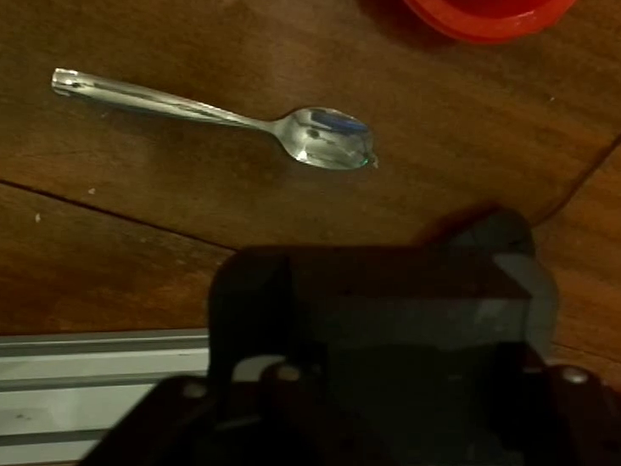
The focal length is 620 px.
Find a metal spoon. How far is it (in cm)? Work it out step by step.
Position in the image: (327, 137)
Endpoints: (58, 94), (372, 146)
Size in pixels = √((372 - 58)² + (146 - 94)²) = 318 px
Physical size ≈ 20.4 cm
Distance from the camera = focal length · physical size / size in pixels = 620 · 20.4 / 318 = 39.8 cm
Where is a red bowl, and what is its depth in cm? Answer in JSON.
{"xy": [492, 24], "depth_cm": 37.6}
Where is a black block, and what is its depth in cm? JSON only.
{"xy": [399, 286], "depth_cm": 14.9}
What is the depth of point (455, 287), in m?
0.150
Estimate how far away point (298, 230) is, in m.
0.448
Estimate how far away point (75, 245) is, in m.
0.426
